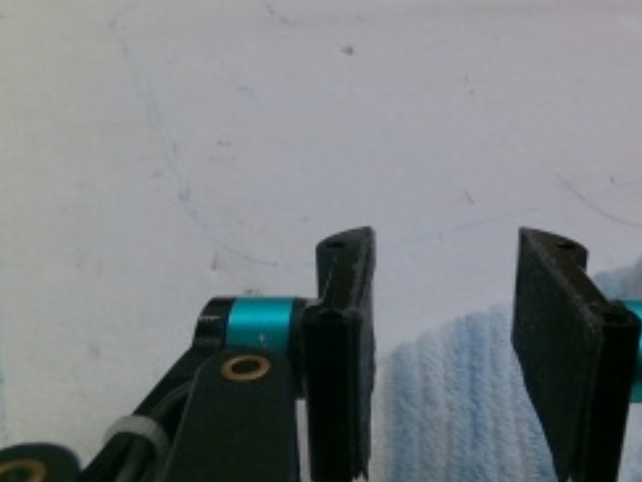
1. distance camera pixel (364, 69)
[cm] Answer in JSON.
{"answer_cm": 25.1}
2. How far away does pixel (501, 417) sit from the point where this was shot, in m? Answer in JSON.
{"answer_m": 0.124}
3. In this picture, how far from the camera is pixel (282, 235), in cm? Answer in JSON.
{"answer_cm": 17.7}
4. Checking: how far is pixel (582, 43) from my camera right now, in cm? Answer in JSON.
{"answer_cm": 29.7}
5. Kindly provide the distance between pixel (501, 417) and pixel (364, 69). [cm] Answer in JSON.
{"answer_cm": 17.2}
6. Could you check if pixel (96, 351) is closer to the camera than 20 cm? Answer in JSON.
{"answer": true}
